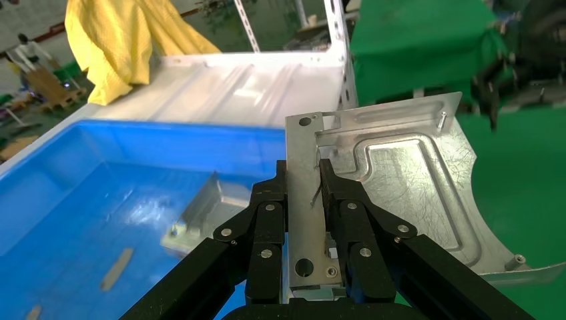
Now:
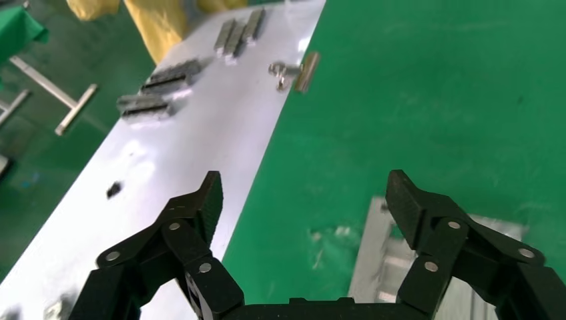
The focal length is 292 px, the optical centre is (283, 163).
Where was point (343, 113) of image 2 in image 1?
out of view
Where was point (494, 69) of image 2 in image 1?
out of view
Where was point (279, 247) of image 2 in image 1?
out of view
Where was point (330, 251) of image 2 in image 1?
out of view
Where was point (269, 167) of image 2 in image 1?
out of view
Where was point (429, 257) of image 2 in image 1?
on the gripper
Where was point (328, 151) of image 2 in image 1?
out of view
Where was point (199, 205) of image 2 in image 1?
on the gripper
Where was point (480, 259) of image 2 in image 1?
on the gripper
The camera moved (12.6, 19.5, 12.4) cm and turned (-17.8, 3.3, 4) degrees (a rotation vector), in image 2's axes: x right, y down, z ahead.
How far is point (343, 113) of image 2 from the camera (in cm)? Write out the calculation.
In image 1: out of view, so can't triangulate
Depth ~ 32.6 cm
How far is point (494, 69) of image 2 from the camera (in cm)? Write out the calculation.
In image 1: out of view, so can't triangulate
Depth ~ 29.9 cm
